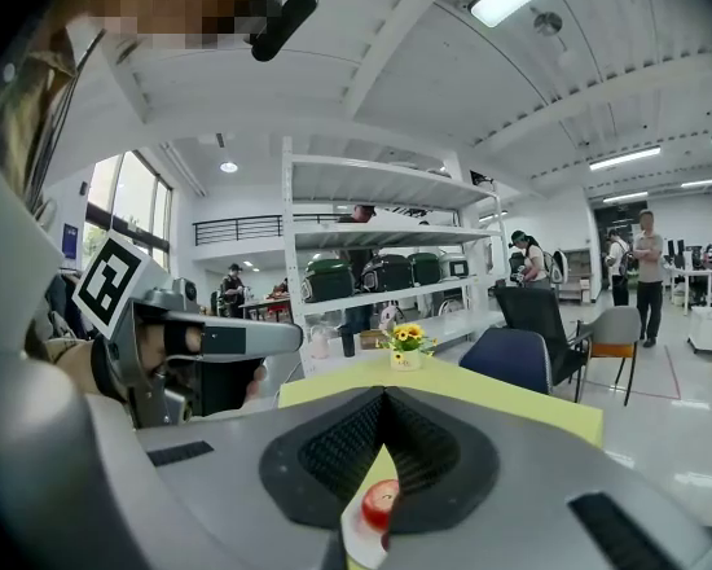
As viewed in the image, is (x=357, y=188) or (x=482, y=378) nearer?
(x=482, y=378)

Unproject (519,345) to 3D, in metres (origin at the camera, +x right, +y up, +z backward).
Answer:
(0.699, -0.260, -0.648)

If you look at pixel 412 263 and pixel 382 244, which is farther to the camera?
pixel 382 244

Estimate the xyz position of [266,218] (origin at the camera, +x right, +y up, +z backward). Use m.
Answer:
(-3.223, 2.358, -6.629)

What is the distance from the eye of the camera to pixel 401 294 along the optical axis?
123.3cm

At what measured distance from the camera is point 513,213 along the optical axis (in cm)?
436.0

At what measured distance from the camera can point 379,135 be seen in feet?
6.194

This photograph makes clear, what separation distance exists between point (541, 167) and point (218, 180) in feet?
29.504

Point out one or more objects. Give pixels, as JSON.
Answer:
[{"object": "apple", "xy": [382, 500]}]

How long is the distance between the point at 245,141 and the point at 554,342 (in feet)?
22.186

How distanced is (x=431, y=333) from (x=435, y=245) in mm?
1102

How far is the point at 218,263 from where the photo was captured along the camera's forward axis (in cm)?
660.5

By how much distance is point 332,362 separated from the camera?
1.155m

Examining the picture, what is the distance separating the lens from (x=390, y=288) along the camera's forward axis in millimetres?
1288

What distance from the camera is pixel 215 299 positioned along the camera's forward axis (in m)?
5.348

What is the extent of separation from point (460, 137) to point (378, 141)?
1280mm

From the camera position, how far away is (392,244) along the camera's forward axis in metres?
1.865

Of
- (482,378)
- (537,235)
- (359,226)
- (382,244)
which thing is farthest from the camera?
(537,235)
